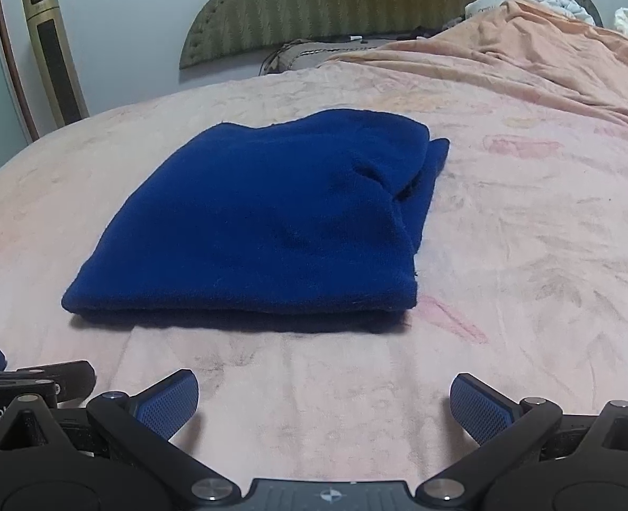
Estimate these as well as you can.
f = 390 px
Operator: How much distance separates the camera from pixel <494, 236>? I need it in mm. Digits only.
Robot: 232
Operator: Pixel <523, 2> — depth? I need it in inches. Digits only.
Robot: 24.8
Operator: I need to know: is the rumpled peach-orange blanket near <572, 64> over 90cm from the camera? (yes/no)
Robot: no
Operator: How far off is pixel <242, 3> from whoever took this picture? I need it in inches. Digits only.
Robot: 50.7
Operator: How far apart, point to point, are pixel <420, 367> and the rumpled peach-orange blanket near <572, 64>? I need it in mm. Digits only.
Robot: 671
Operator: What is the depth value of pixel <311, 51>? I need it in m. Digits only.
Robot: 1.209
